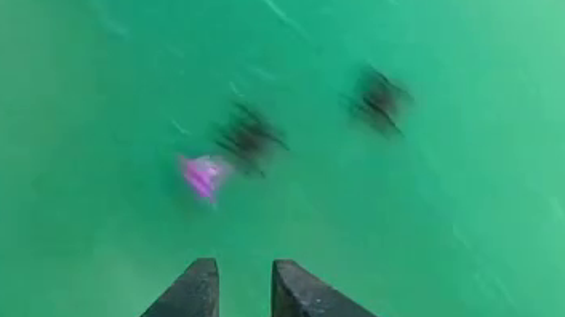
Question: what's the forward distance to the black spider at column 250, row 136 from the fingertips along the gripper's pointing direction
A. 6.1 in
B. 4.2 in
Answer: A. 6.1 in

